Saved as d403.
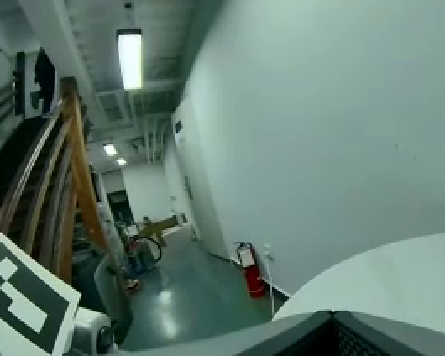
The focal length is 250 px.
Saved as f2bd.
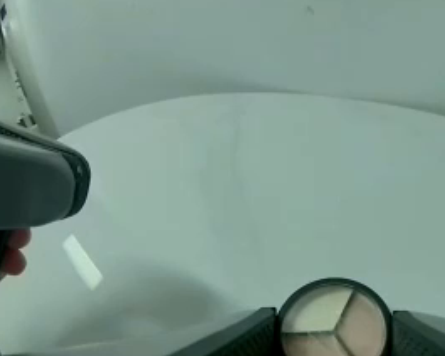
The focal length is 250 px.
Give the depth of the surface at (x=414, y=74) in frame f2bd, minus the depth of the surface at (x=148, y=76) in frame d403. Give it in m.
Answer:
-3.11 m
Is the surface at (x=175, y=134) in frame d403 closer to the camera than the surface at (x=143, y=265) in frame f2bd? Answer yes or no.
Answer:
no
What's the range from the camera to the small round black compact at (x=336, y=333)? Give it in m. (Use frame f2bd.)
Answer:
around 0.09 m
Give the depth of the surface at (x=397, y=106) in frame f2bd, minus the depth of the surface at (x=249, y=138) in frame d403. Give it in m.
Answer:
-1.29 m
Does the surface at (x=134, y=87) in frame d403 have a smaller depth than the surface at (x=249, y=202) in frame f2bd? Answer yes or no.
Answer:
no
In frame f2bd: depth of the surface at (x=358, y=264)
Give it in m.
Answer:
around 0.12 m
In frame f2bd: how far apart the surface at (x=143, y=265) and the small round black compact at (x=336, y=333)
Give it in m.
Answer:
around 0.13 m
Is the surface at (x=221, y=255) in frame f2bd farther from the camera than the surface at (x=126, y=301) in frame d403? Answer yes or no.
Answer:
no
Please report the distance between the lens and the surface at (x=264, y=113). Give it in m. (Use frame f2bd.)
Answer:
around 0.35 m
